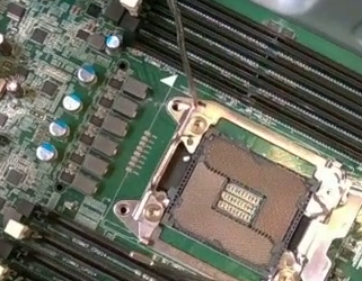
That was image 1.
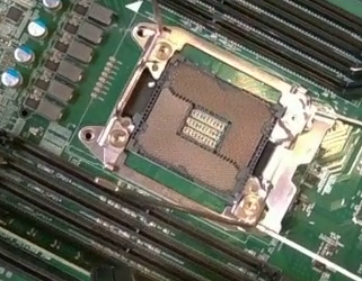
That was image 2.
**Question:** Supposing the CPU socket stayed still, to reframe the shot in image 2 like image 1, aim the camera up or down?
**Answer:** up

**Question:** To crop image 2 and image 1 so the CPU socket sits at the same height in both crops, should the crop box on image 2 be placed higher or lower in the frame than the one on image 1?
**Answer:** higher

